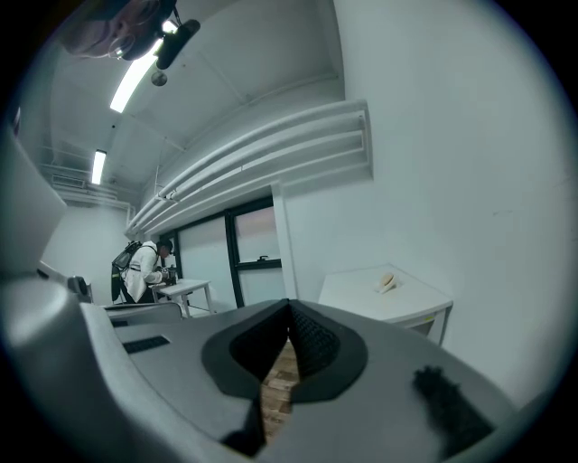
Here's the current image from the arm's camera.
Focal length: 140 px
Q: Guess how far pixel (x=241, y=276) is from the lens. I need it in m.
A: 1.86 metres
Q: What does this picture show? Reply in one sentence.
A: A wide-angle view past a gripper shows a pale room with desks, overhead lights, pipes along the wall and someone standing near the windows.
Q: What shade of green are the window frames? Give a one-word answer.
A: Black
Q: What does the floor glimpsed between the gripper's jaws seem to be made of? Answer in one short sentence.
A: It seems to be made of wood or a wood-look material.
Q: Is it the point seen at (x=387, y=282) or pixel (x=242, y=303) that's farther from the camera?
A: pixel (x=242, y=303)
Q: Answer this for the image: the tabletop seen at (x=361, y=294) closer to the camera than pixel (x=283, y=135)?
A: yes
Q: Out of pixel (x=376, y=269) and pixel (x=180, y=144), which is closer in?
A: pixel (x=376, y=269)
